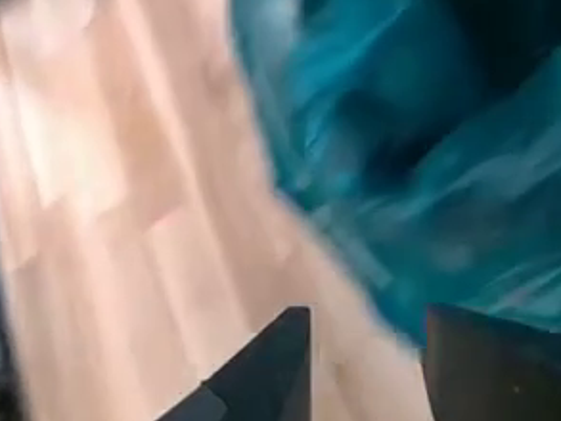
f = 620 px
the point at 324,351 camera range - 38.0 centimeters.
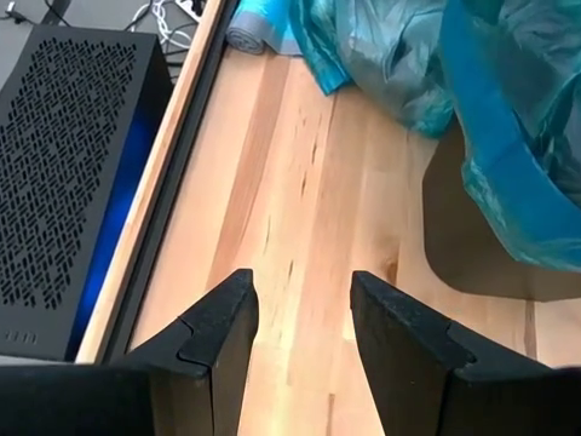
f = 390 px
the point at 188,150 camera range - 41.3 centimeters.
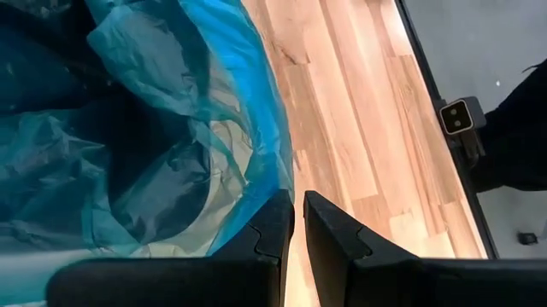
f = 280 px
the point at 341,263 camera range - 6.7 centimeters.
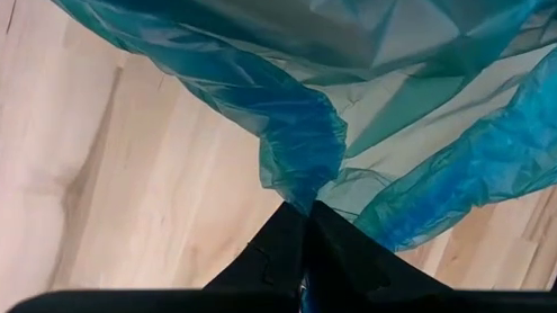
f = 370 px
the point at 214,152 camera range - 30.2 centimeters.
